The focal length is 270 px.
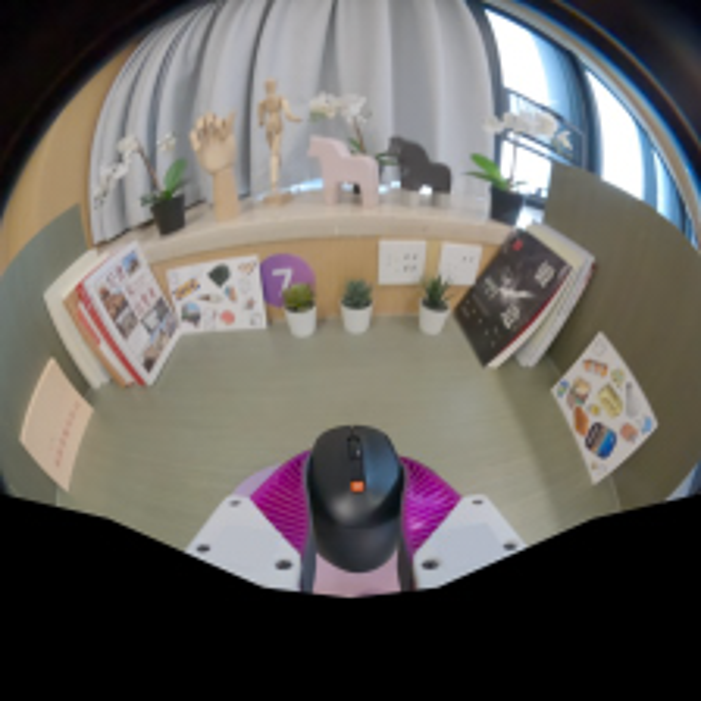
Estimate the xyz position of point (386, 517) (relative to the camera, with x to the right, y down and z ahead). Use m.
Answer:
(0.016, 0.078, 0.110)

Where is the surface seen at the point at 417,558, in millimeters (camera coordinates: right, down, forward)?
(21, 65, 64)

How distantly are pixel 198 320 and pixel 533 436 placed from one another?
670 millimetres

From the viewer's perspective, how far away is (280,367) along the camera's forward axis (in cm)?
46.2

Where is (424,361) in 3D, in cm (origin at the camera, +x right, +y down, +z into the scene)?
(12.8, 2.1, 47.1)

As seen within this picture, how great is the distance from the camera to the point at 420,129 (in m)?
0.608

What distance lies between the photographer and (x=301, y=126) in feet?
1.917

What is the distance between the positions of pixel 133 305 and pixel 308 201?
16.92 inches

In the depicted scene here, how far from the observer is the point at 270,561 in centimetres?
6.1

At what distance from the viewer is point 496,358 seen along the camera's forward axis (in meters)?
0.437

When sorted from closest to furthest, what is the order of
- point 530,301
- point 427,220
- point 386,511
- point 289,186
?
point 386,511 → point 530,301 → point 427,220 → point 289,186

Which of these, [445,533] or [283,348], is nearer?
[445,533]

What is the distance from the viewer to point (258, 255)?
0.467 meters

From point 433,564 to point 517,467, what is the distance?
338mm

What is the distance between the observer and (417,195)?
18.88 inches

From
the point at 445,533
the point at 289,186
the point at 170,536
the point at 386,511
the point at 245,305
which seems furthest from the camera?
the point at 289,186

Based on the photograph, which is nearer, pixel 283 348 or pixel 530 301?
pixel 530 301

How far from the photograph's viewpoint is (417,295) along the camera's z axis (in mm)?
546

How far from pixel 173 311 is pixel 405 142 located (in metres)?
0.595

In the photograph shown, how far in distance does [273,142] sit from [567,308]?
2.211 feet

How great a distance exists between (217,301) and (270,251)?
6.09 inches

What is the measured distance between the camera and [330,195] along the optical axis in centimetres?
48.7

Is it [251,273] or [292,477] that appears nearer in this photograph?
[292,477]
